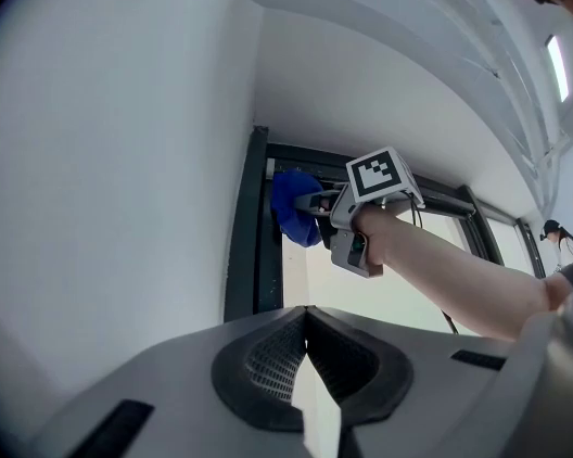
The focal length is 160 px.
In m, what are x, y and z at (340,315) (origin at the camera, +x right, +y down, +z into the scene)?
(0.031, 0.052, 0.088)

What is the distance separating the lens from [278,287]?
0.238 m

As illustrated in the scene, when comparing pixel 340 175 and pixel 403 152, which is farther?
pixel 403 152

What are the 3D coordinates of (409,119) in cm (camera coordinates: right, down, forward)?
(33.9, -31.1, 33.2)

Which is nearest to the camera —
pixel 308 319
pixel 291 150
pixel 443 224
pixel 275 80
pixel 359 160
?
pixel 308 319

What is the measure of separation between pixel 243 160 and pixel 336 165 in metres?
0.247

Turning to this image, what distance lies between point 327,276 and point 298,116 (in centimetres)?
38.9

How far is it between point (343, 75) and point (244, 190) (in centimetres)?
33.4

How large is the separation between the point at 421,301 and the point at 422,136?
0.509 m

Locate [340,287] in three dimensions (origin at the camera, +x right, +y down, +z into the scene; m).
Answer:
(0.119, 0.132, 0.345)

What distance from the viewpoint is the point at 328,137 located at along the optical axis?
40.4cm

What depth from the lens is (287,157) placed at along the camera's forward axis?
393 millimetres

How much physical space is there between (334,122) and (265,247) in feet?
1.184

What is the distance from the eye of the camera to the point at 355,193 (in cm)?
18.2

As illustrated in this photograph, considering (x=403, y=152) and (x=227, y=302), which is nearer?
(x=227, y=302)

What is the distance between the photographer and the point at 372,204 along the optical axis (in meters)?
0.189

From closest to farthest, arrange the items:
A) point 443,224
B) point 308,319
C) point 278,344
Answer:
point 278,344, point 308,319, point 443,224

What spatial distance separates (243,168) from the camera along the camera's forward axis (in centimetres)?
29.6

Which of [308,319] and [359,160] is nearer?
[308,319]

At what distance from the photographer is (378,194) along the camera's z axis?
0.536ft

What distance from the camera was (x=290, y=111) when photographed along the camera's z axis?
0.342 m

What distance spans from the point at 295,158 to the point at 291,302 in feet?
1.099

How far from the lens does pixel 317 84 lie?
28.7 cm
